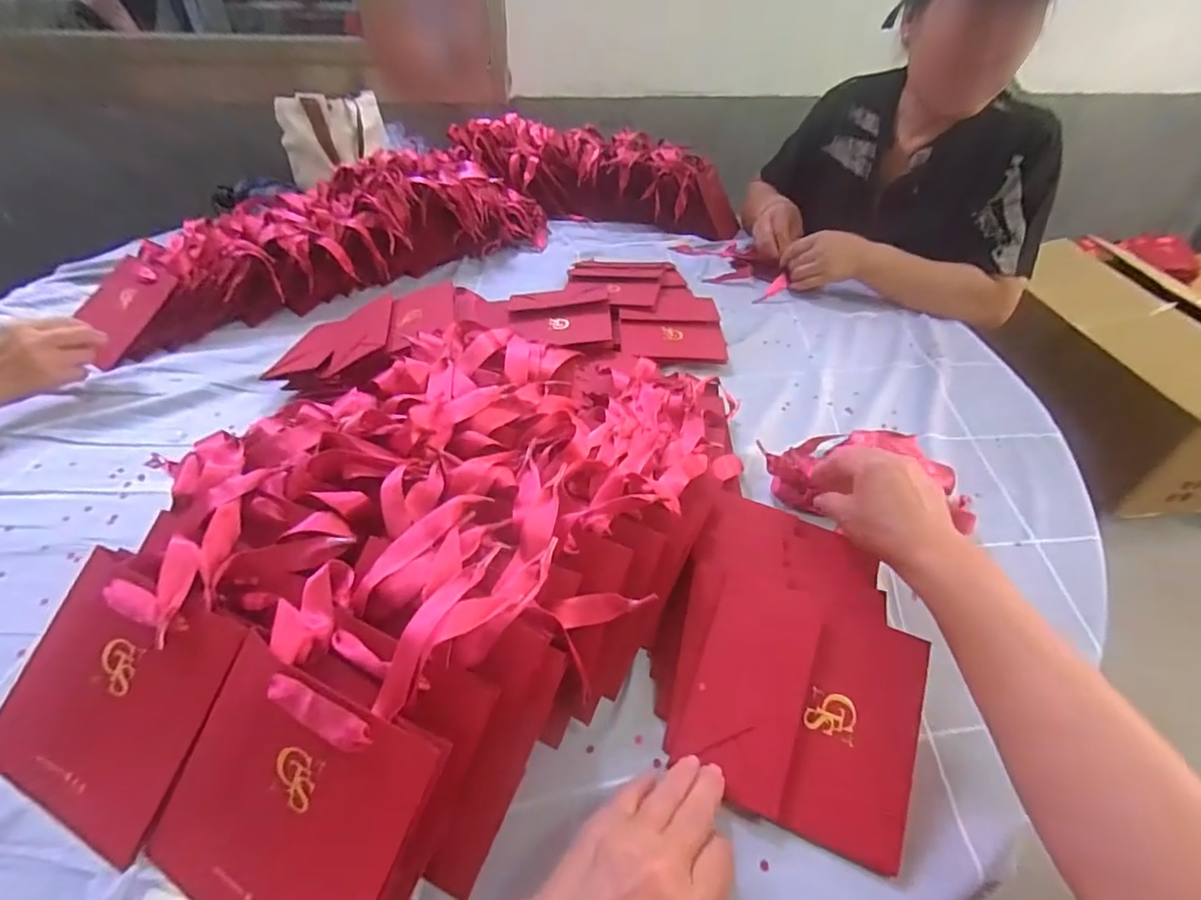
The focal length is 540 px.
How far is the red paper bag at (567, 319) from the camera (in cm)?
72.4
